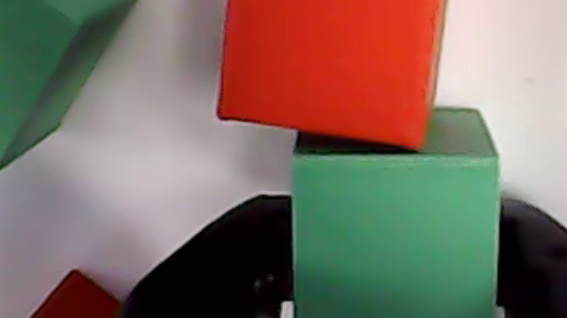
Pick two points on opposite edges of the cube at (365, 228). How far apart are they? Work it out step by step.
Actual size ≈ 1.9 cm
Endpoints: (293, 228), (498, 228)
Size in pixels = 498 − 293 = 205 px
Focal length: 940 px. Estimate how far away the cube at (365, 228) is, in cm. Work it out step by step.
Distance from the camera = focal length × actual size ÷ size in pixels = 940 × 1.9 ÷ 205 = 8.7 cm
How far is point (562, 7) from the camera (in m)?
0.102
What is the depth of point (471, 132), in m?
0.094
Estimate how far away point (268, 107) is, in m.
0.087
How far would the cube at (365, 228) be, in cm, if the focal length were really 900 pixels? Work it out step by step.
Distance from the camera = focal length × actual size ÷ size in pixels = 900 × 1.9 ÷ 205 = 8.3 cm
